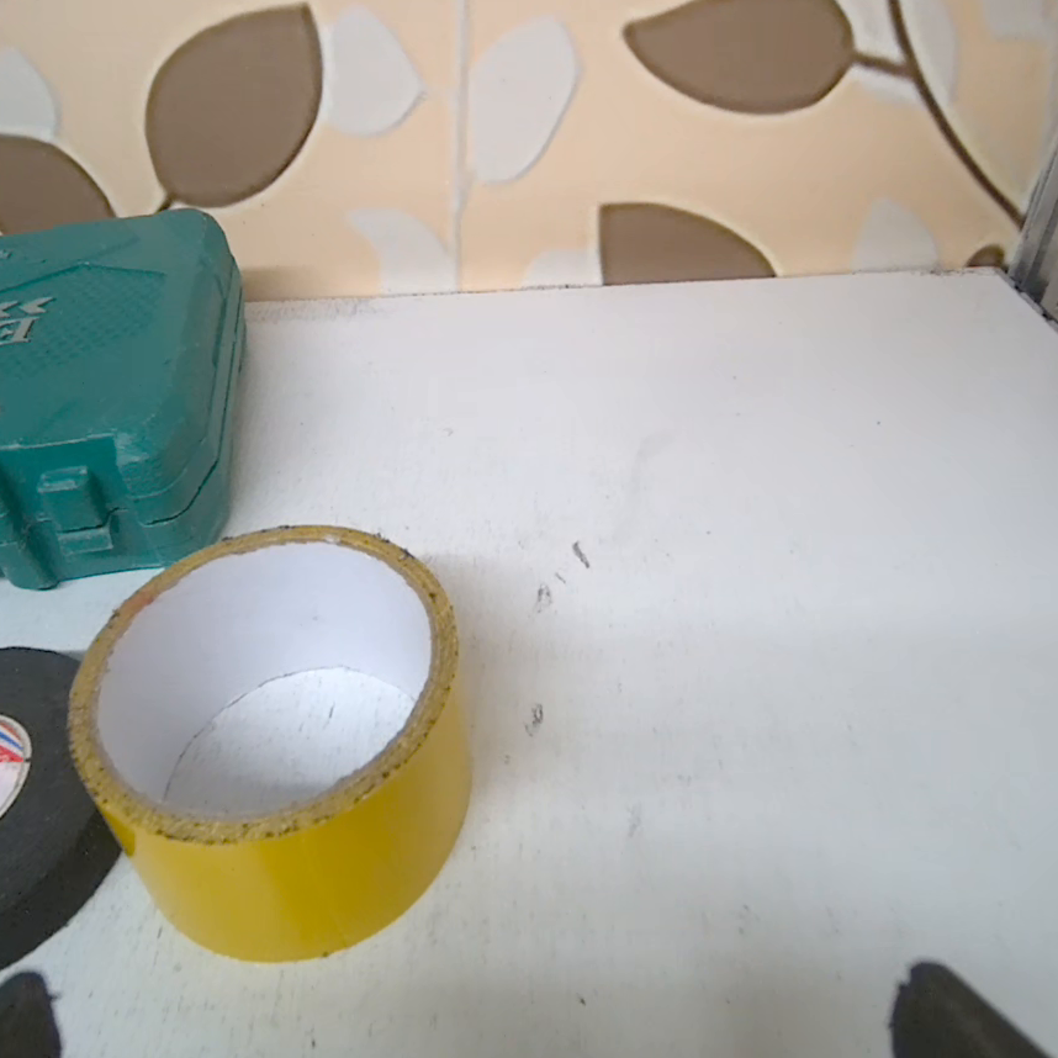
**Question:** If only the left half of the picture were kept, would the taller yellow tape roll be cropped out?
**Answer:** no

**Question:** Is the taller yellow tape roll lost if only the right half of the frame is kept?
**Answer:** yes

